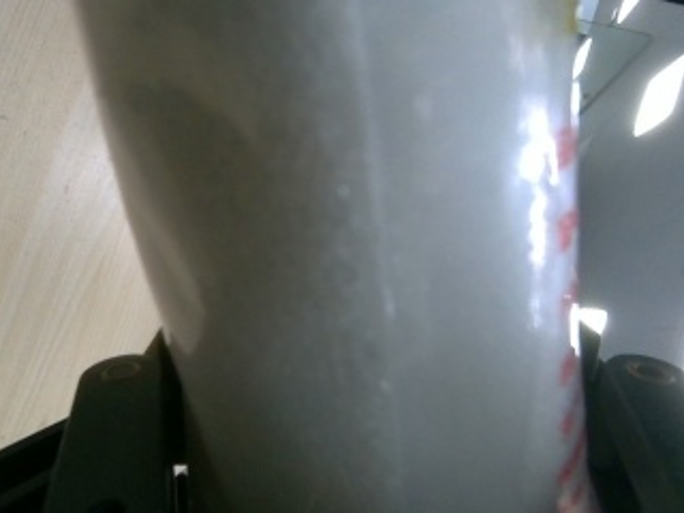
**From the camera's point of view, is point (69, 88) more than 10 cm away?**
Yes.

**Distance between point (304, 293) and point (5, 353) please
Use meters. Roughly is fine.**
It's about 0.23 m.

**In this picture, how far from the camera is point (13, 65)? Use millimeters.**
Somewhere near 174 mm.

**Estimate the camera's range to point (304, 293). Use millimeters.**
I'd estimate 59 mm.

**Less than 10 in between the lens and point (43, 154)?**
Yes.

